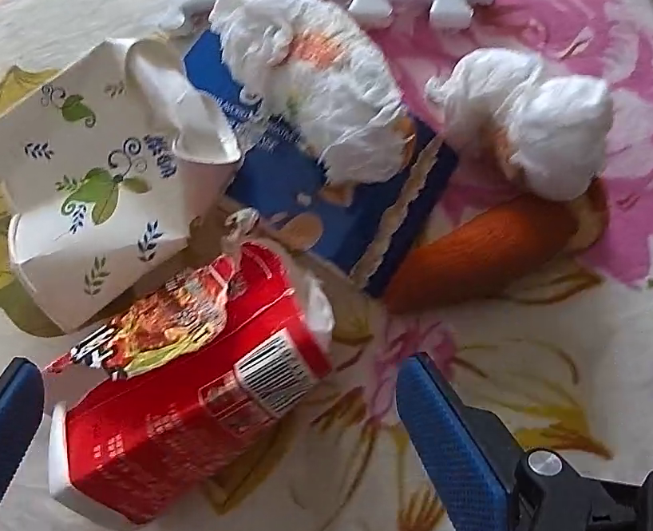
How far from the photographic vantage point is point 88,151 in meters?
0.148

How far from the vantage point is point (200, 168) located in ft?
0.428

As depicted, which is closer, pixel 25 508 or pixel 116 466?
pixel 116 466

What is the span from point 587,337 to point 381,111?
0.319 feet

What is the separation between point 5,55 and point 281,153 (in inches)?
7.42

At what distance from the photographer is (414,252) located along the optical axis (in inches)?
5.88

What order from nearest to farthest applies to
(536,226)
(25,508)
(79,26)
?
1. (536,226)
2. (25,508)
3. (79,26)

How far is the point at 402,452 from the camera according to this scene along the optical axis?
0.146 m

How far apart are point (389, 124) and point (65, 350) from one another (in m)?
0.144

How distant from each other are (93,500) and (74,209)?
9.2 centimetres

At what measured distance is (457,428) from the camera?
91 mm

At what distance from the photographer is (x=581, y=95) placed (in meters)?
0.114

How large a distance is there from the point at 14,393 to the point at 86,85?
0.339ft

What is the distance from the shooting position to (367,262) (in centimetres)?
15.0

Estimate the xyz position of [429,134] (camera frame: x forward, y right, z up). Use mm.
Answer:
(153, 34, 41)

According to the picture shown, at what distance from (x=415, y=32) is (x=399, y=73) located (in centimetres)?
2.1

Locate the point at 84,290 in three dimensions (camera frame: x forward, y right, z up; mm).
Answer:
(140, -75, -9)

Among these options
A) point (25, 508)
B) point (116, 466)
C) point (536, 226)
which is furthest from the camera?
point (25, 508)

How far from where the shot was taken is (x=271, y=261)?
136 millimetres

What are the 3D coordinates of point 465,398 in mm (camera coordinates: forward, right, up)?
(147, 44, -41)

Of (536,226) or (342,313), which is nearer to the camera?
(536,226)

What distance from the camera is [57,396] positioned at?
0.438ft

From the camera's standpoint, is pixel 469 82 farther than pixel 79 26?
No
